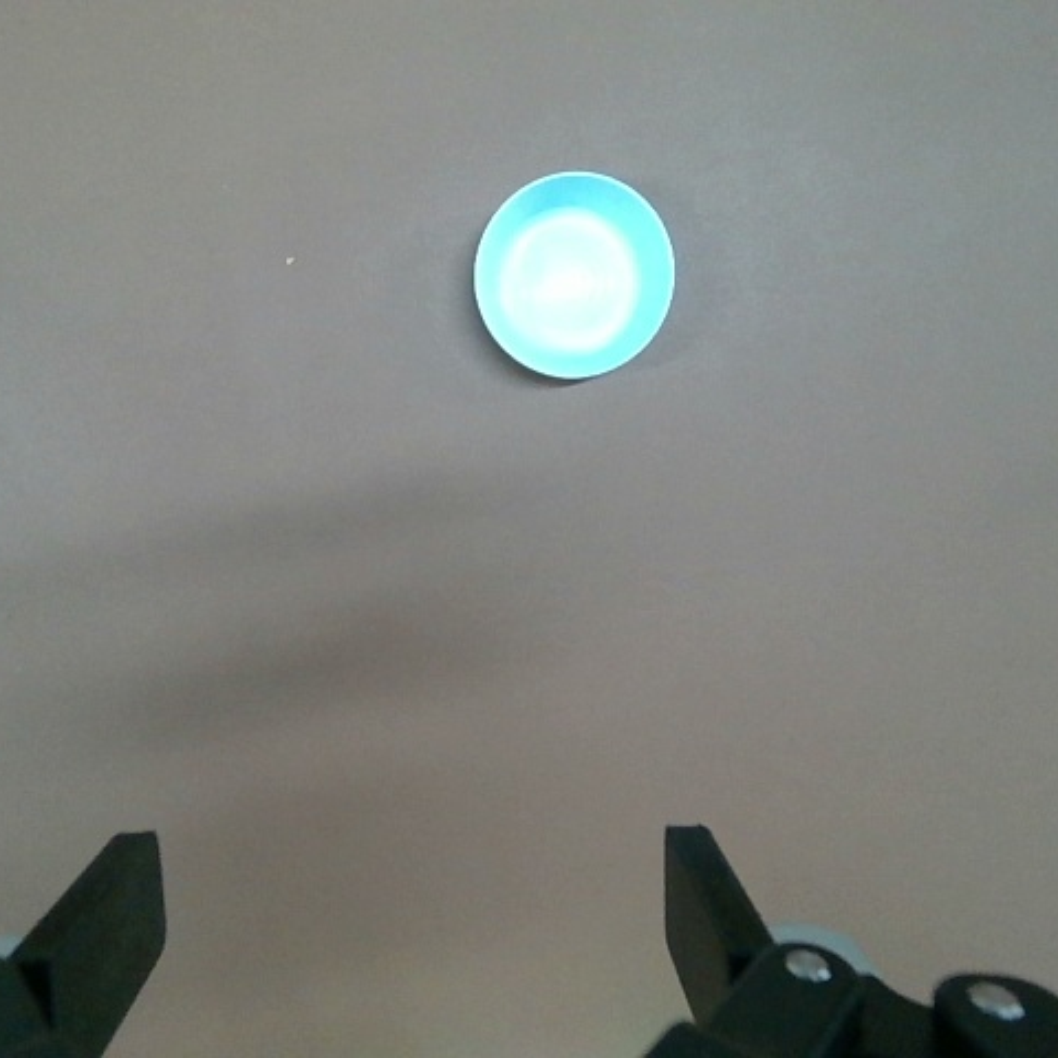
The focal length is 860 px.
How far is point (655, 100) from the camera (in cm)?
52.4
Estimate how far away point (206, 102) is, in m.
0.528
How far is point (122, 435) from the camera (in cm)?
56.4
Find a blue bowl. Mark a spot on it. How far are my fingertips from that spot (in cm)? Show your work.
Where the fingertips would meet: pixel (414, 843), depth ≈ 16.4 cm
Blue bowl: pixel (576, 263), depth ≈ 54.1 cm
Ahead = object depth - fingertip depth = 54.1 - 16.4 = 37.7 cm
Right of the fingertips ≈ 7.8 cm
Down from the fingertips ≈ -23.1 cm
Straight-line distance = sqrt(ahead^2 + right^2 + down^2) = sqrt(37.7^2 + 7.8^2 + (-23.1)^2) = 44.9 cm
